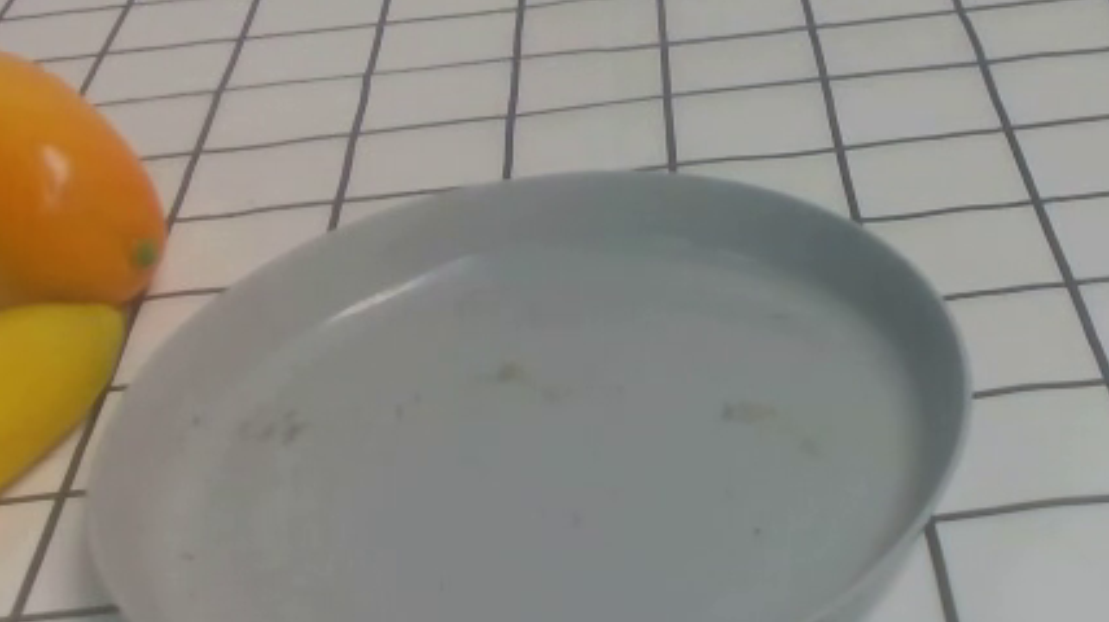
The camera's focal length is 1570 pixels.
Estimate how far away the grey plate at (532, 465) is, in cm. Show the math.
Physical span ≈ 18.9 cm
Edge pixels: (89, 537), (967, 399)
Apparent span = √((967 − 89)² + (537 − 399)²) = 889 px
Distance from the camera = focal length × physical span / apparent span = 1570 × 18.9 / 889 = 33.4 cm
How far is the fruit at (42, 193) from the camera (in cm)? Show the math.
Physical span ≈ 5.7 cm
Edge pixels: (42, 71), (42, 299)
Apparent span = 299 − 71 = 228 px
Distance from the camera = focal length × physical span / apparent span = 1570 × 5.7 / 228 = 39.2 cm
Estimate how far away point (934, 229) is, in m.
0.417
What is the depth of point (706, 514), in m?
0.339
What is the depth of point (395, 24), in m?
0.532
